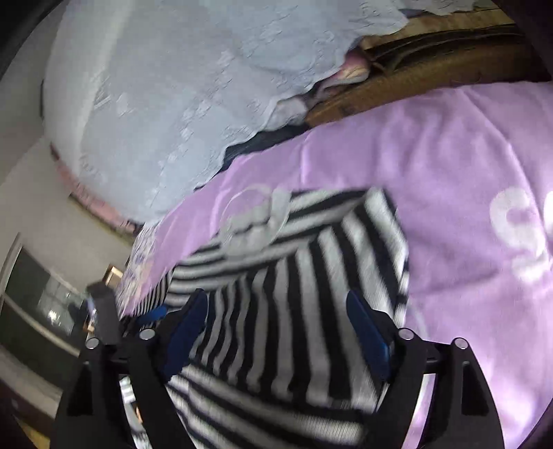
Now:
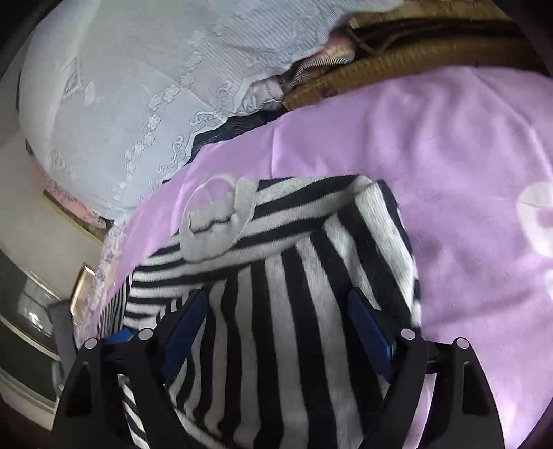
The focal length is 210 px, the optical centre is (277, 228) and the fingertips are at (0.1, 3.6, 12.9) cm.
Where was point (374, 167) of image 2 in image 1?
[381, 182]
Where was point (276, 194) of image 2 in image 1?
[306, 203]
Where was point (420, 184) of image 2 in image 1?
[415, 195]
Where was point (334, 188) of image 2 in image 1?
[349, 197]
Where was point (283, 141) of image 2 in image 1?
[310, 157]
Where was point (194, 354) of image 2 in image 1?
[235, 331]
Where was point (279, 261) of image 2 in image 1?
[307, 254]
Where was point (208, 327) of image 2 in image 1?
[249, 307]
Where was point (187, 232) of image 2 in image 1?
[227, 233]
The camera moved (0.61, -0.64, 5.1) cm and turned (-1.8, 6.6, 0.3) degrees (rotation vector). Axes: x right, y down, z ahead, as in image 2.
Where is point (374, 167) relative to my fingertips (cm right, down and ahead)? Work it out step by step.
In image 1: (381, 182)
Lens distortion: too large to triangulate
Depth ≈ 13.6 cm
Right of the camera ≈ 7.1 cm
Down from the camera ≈ -4.5 cm
Offset = (right, down, depth) - fingertips = (7.1, -4.5, 13.6) - (0.1, 3.6, 12.9) = (7.0, -8.1, 0.7) cm
Would closing now pinch that exact spot? no
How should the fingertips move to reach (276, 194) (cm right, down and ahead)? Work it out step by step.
In image 1: (306, 203)
Lens distortion: small
With the camera's turn undone = (306, 203) rotated by (1.8, -6.6, -0.3) degrees = (282, 196)
Disparity in x = 282 - 276 = 6 px, too small to triangulate
Depth ≈ 18.7 cm
Right of the camera = (x - centre x) × depth / focal length = (276 - 277) × 18.7 / 210 = -0.1 cm
Down from the camera = (y - centre y) × depth / focal length = (194 - 228) × 18.7 / 210 = -3.0 cm
Offset = (right, down, depth) - fingertips = (-0.1, -3.0, 18.7) - (0.1, 3.6, 12.9) = (-0.2, -6.6, 5.8) cm
Would closing now pinch that exact spot? no
